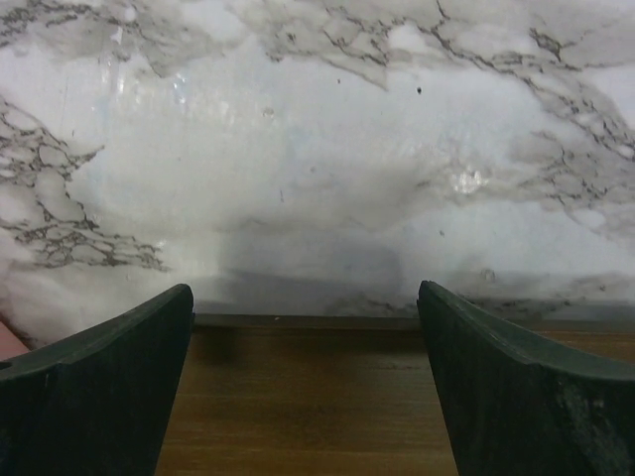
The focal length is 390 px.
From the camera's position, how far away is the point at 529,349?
0.263 feet

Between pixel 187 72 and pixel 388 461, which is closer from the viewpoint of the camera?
pixel 187 72

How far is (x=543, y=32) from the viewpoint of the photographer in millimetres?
144

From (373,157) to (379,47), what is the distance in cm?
4.1

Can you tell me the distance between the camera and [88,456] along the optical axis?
81 millimetres

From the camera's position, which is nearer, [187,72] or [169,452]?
[187,72]

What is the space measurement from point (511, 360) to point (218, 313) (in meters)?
0.133

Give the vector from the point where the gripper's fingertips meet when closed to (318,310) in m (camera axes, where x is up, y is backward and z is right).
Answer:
(-0.012, -0.027, 0.005)

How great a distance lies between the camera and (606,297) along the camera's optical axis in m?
0.169

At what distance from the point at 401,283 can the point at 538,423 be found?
0.105 m

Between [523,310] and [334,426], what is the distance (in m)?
0.100

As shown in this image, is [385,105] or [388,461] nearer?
[385,105]

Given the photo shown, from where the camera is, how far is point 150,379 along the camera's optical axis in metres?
0.110

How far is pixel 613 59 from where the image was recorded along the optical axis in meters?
0.145

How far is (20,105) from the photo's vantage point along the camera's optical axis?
15.9 cm

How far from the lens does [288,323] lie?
17.1 cm

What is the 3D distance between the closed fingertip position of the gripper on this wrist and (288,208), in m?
0.037

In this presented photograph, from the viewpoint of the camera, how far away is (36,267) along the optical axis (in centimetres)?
17.7

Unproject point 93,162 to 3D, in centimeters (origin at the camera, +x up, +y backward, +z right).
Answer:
(3.3, -16.3, -9.6)

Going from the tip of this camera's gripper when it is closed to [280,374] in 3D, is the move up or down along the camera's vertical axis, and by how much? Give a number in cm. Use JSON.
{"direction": "down", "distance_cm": 4.0}

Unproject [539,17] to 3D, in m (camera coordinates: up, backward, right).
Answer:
(0.083, -0.143, 0.081)

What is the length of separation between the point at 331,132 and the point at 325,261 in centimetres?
5.4

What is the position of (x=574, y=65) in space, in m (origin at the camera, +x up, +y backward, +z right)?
(0.067, -0.146, 0.097)

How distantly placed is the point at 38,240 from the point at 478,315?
7.27 inches

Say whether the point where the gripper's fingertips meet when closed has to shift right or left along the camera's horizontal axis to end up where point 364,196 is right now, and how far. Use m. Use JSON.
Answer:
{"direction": "right", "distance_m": 0.024}
